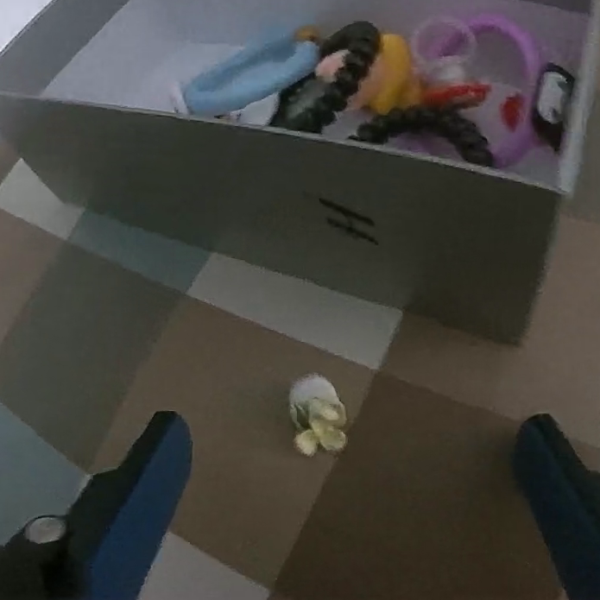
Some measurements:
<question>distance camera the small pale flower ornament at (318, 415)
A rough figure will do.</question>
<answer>13 cm</answer>
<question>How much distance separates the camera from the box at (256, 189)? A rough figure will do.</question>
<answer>12 cm</answer>
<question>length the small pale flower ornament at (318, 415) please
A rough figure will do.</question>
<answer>2 cm</answer>
